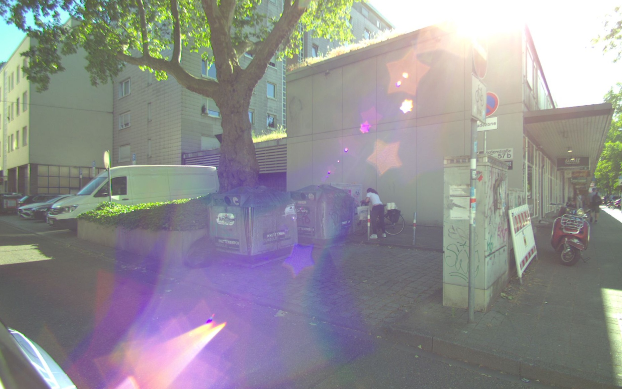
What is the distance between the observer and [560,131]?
1182 centimetres

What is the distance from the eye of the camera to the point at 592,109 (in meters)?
9.47

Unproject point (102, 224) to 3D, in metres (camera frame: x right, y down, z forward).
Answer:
(-6.03, 0.83, 9.57)

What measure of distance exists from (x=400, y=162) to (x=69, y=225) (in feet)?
40.1

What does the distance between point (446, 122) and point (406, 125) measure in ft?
4.81

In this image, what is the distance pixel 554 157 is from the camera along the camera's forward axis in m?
19.5

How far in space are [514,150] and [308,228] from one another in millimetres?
6947

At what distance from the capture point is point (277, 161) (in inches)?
674

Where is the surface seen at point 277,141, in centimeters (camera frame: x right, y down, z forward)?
(-173, -263, 1701)

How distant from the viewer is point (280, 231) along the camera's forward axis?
717cm

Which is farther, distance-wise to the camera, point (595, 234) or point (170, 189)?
point (170, 189)

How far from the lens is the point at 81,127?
28.5m

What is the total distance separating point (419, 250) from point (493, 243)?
4638mm

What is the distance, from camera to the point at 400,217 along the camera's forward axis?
396 inches

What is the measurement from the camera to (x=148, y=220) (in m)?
8.08

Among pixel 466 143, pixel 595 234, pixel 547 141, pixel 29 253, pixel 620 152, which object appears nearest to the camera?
pixel 595 234

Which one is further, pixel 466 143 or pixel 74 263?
pixel 466 143

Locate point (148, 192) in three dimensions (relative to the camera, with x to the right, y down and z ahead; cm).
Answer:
(-673, -6, 1374)

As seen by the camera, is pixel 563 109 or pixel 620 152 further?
pixel 620 152

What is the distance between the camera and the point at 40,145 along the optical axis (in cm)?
2635

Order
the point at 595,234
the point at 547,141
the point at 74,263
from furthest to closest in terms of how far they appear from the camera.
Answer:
1. the point at 547,141
2. the point at 74,263
3. the point at 595,234

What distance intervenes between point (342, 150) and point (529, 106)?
269 inches

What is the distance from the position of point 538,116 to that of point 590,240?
5.37m
